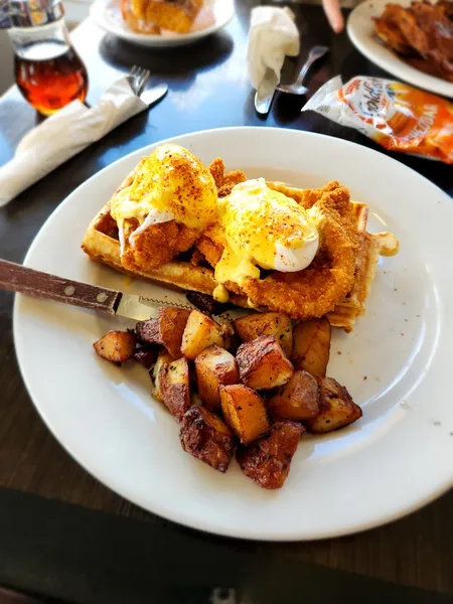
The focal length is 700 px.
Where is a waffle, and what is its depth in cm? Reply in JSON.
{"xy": [205, 274], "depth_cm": 44.5}
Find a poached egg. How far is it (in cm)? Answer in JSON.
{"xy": [263, 234], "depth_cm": 41.8}
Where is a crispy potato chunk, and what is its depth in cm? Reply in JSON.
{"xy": [271, 455], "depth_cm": 35.7}
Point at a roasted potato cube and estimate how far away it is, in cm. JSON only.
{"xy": [207, 438], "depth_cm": 36.1}
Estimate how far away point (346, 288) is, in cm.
42.2
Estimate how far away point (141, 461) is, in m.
0.363
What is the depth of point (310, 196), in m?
0.467
